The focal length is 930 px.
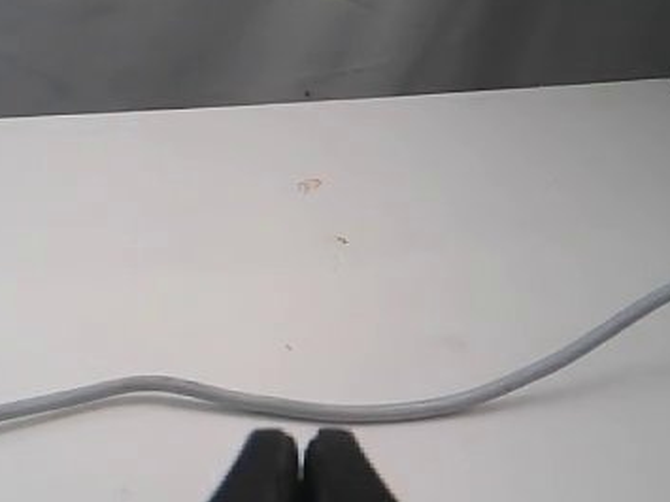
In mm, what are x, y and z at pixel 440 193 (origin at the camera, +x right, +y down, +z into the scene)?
(64, -35, 567)

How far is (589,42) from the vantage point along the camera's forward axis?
1.02 meters

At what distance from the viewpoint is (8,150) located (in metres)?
0.62

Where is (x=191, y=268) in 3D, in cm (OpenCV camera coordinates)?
(-7.8, 1.0, 49.9)

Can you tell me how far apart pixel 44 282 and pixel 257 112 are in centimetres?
24.0

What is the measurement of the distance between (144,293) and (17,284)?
0.229 feet

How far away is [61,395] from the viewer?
409mm

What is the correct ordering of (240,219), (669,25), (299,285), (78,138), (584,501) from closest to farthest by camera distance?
(584,501)
(299,285)
(240,219)
(78,138)
(669,25)

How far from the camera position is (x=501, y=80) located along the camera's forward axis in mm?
1032

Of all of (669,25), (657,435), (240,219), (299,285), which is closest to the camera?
(657,435)

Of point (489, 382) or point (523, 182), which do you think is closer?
point (489, 382)

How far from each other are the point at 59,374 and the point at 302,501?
349mm

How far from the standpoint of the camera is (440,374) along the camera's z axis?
42.4 centimetres

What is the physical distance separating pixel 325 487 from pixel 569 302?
390 mm

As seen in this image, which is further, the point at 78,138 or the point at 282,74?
the point at 282,74

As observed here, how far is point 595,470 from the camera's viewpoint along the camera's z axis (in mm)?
373

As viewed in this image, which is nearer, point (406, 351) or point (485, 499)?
point (485, 499)

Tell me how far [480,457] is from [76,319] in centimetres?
21.1

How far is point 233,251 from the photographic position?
0.51 m

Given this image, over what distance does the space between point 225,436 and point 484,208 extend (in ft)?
0.77

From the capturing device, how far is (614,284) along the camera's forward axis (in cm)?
48.4

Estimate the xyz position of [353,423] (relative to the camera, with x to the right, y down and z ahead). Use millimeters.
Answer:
(8, 74, 397)

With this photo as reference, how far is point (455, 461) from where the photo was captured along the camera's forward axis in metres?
0.38
